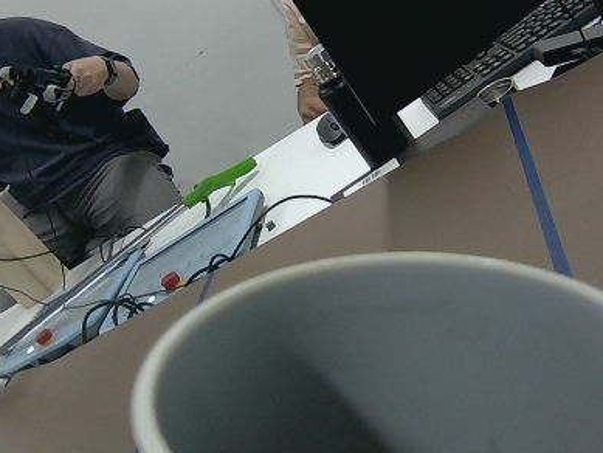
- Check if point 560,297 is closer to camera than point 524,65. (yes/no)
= yes
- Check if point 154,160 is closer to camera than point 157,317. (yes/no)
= no
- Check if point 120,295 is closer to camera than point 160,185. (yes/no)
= yes
